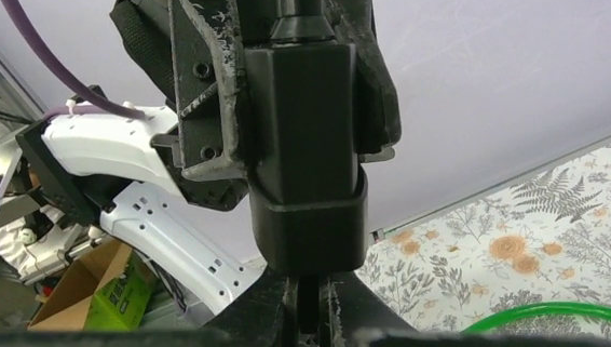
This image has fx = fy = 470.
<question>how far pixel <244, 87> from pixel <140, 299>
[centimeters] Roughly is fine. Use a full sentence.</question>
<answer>distance from pixel <244, 87> to pixel <140, 299> is roughly 89 cm</answer>
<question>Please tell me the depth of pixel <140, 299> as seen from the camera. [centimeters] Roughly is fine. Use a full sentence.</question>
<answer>Seen from the camera, pixel <140, 299> lies at a depth of 90 cm.</answer>
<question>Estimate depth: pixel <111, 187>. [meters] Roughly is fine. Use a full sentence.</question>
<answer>The camera sees pixel <111, 187> at a depth of 0.48 m.</answer>
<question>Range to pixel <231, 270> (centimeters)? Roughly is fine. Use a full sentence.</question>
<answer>The distance between the lens and pixel <231, 270> is 51 cm.</answer>
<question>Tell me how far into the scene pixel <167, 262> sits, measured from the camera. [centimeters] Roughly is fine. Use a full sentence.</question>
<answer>In camera coordinates, pixel <167, 262> has a depth of 49 cm.</answer>
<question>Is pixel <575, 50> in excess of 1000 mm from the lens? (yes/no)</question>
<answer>no</answer>
